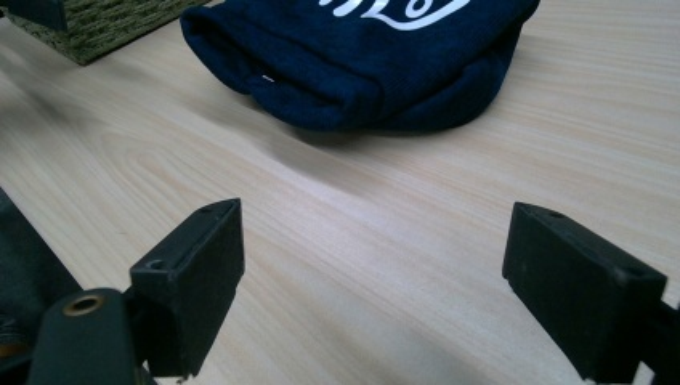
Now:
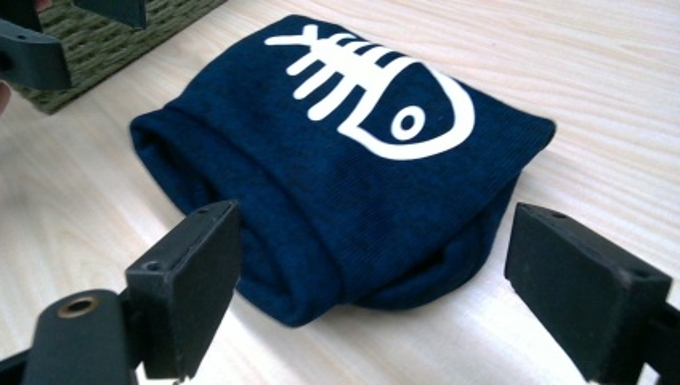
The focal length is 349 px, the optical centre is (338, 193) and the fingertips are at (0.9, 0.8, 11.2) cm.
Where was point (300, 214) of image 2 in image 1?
[334, 64]
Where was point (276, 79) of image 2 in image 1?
out of view
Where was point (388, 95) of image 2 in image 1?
out of view
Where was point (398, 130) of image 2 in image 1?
[411, 11]
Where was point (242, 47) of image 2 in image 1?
out of view
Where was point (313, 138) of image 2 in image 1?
[340, 23]
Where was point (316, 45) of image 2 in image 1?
out of view
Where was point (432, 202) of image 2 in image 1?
[448, 39]
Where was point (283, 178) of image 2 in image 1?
[317, 44]
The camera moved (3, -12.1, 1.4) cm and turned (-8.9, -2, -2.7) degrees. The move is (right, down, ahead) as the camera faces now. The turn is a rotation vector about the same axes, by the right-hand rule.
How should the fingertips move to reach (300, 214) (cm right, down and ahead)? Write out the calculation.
Same point in image 1: (334, 64)
Lens distortion: small
Corrected for the turn = (334, 64) rotated by (8.9, 2, 2.7) degrees = (354, -2)
Shift in y = -2 - 214 = -216 px
Pixels from centre = -2 - 193 = -195 px
Depth = (focal length · move down - pixels from centre · move ahead) / shift = (349 · (-12.1) - (-195) · 1.4) / (-216) = (-4222.9 - (-273)) / (-216) = -3949.9 / (-216) = 18.3 cm
Right of the camera = (x - centre x) · depth / focal length = (300 - 338) · 18.3 / 349 = -2.0 cm
Down from the camera = (y - centre y) · depth / focal length = (214 - 193) · 18.3 / 349 = 1.1 cm
From the fingertips = (right, down, depth) - fingertips = (-2.0, 1.1, 18.3) - (0.9, 0.8, 11.2) = (-2.9, 0.3, 7.1) cm
If I closed now, would that point be between the fingertips? no
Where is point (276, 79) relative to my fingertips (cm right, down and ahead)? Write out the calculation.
Same point in image 1: out of view, so can't triangulate
Depth by eye ≈ 23.0 cm
Right of the camera = (x - centre x) · depth / focal length = (276 - 338) · 23.0 / 349 = -4.1 cm
Down from the camera = (y - centre y) · depth / focal length = (79 - 193) · 23.0 / 349 = -7.5 cm
From the fingertips = (right, down, depth) - fingertips = (-4.1, -7.5, 23.0) - (0.9, 0.8, 11.2) = (-5.0, -8.3, 11.8) cm
If I closed now, would that point be between the fingertips? no
